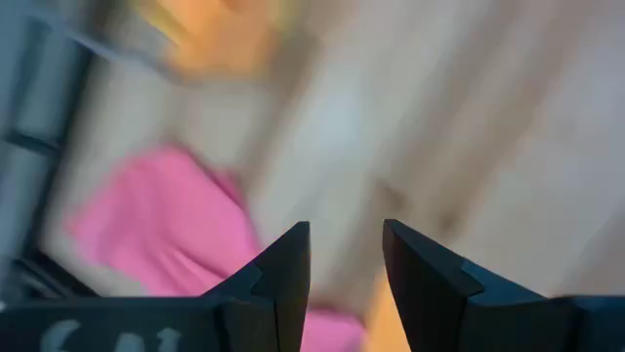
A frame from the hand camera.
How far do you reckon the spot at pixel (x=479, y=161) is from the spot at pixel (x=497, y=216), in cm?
about 4.7 cm
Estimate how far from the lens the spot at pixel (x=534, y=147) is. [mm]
about 245 mm
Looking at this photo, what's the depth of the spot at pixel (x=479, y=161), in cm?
about 25.7 cm
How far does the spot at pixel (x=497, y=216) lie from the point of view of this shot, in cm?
about 25.7 cm
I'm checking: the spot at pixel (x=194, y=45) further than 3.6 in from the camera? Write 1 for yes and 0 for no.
1
